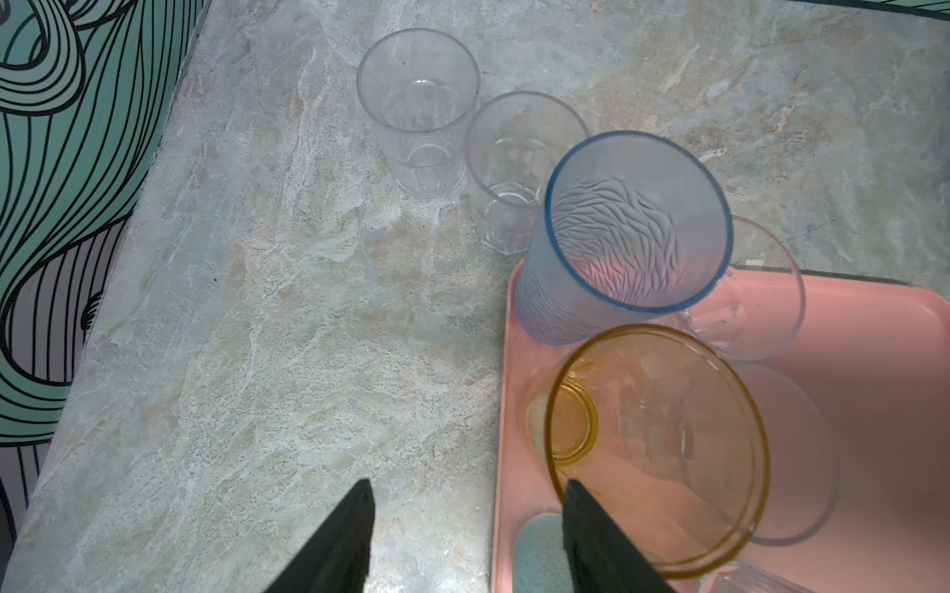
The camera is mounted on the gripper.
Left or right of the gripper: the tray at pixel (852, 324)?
Right.

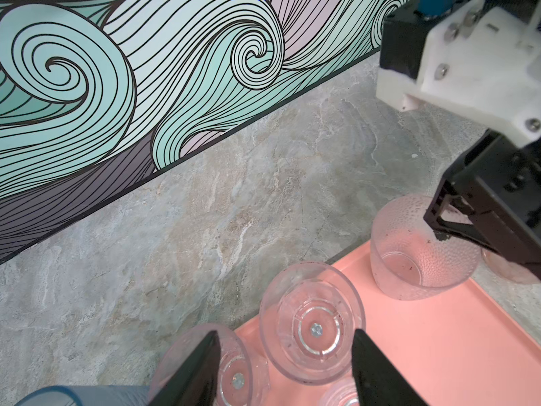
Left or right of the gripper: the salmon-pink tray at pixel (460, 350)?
Right.

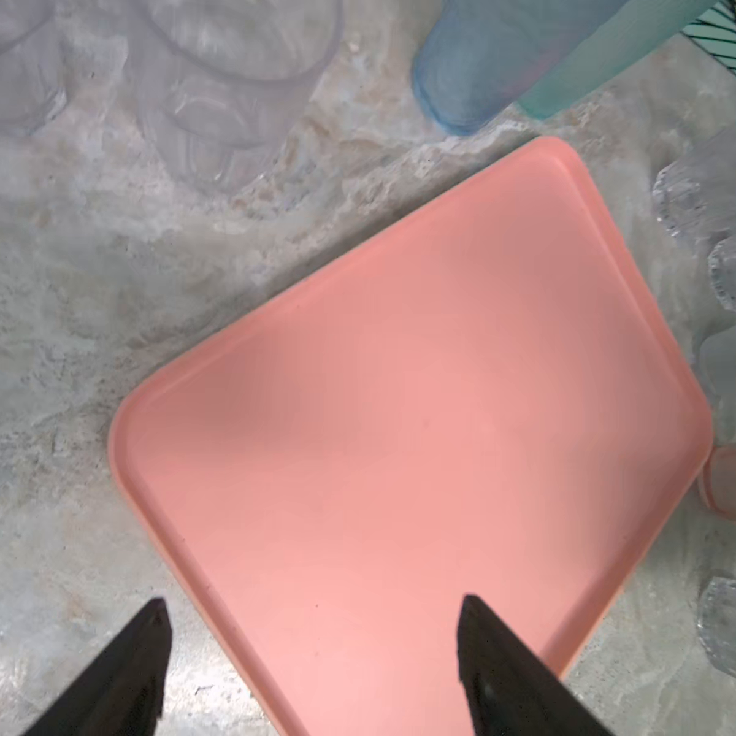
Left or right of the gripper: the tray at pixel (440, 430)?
Right.

